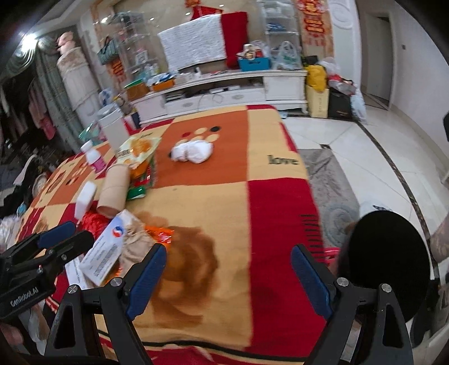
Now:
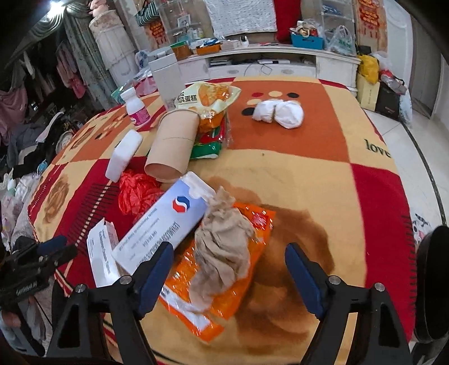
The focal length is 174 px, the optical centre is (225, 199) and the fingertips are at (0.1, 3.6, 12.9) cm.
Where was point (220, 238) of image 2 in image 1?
[131, 248]
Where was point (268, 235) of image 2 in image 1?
[169, 247]
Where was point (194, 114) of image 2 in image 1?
[125, 166]
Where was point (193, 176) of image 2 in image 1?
[126, 212]
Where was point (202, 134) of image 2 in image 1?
[135, 180]
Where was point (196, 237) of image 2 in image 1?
[121, 249]
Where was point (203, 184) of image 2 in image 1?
[132, 217]
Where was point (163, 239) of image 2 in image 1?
[108, 255]
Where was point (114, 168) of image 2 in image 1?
[79, 211]
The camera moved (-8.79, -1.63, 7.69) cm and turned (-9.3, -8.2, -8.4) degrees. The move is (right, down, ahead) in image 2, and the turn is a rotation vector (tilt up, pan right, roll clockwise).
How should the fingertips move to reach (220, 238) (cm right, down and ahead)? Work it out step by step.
In image 1: (131, 248)
Lens distortion: too large to triangulate
Depth ≈ 12.5 cm
Right of the camera = (x - centre x) · depth / focal length = (220 - 225) · 12.5 / 174 = -0.4 cm
Down from the camera = (y - centre y) · depth / focal length = (238 - 199) · 12.5 / 174 = 2.8 cm
From the fingertips = (right, down, depth) - fingertips = (-0.4, 2.8, 12.5) - (0.1, 3.6, 12.9) = (-0.5, -0.8, -0.4) cm
Would the fingertips close on that exact spot? yes
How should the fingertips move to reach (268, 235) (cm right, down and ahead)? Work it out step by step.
In image 1: (169, 247)
Lens distortion: too large to triangulate
Depth ≈ 15.1 cm
Right of the camera = (x - centre x) · depth / focal length = (268 - 225) · 15.1 / 174 = 3.7 cm
Down from the camera = (y - centre y) · depth / focal length = (235 - 199) · 15.1 / 174 = 3.1 cm
From the fingertips = (right, down, depth) - fingertips = (3.7, 3.1, 15.1) - (0.1, 3.6, 12.9) = (3.6, -0.5, 2.2) cm
Would the fingertips close on that exact spot? no
